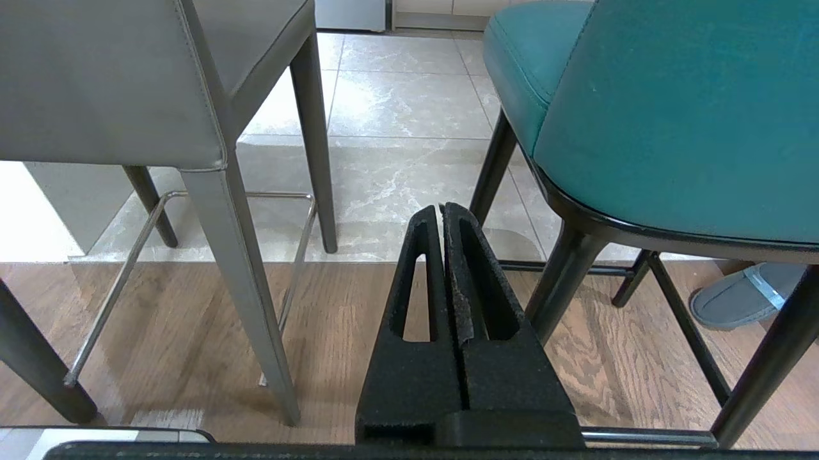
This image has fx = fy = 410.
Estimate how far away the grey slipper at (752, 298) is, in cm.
80.5
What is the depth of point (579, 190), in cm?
30.6
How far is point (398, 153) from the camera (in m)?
1.31
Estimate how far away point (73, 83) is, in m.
0.29
